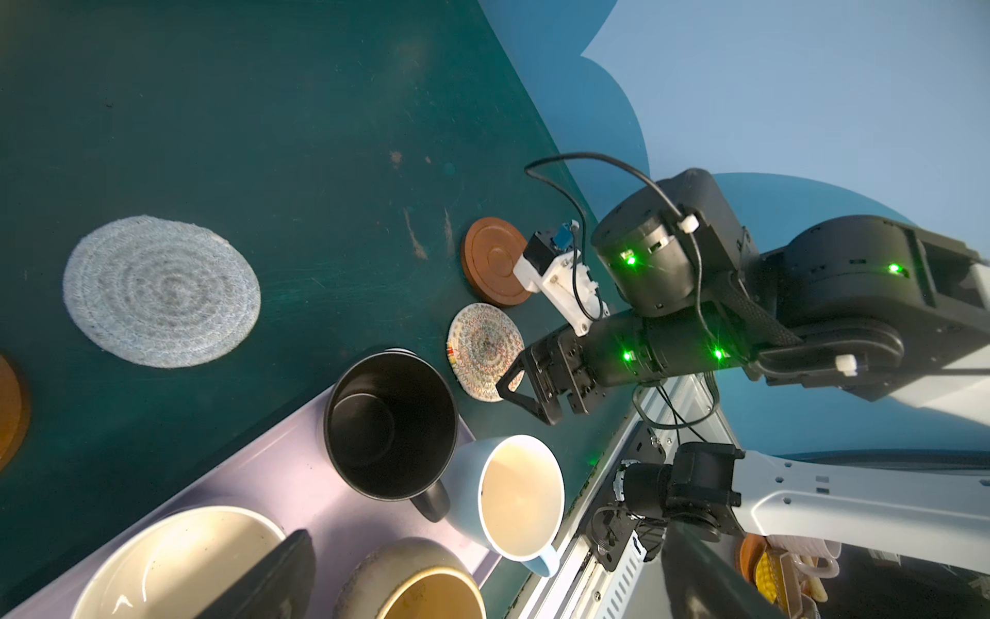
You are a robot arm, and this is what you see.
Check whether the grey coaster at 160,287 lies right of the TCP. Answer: nope
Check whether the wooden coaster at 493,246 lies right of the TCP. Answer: yep
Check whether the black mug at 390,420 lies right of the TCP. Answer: nope
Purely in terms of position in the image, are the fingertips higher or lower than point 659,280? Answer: lower
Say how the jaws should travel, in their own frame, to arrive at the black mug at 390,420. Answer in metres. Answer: left: 0.08 m, down: 0.11 m, forward: 0.19 m
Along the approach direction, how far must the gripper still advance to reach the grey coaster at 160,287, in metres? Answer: about 0.18 m
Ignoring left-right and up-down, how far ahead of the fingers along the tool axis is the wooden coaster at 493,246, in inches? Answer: about 15 in
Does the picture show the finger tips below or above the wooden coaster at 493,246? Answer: below
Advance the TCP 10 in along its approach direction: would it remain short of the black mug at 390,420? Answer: nope
